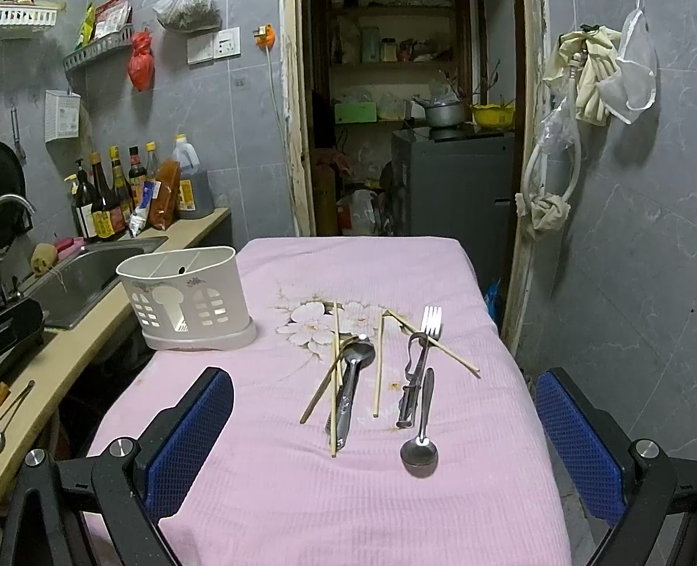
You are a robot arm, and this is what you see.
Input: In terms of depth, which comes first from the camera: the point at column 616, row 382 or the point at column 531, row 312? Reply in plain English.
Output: Going with the point at column 616, row 382.
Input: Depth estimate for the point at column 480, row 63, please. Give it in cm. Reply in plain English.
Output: Approximately 170.9 centimetres.
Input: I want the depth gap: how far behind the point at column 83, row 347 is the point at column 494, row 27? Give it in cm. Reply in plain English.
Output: by 94.4 centimetres
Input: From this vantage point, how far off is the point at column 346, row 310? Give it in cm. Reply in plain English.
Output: Roughly 53.4 centimetres.
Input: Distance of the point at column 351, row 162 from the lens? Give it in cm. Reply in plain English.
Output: Close to 205.6 centimetres.
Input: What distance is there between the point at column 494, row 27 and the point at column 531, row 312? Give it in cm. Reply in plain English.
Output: Roughly 147.4 centimetres in a straight line.
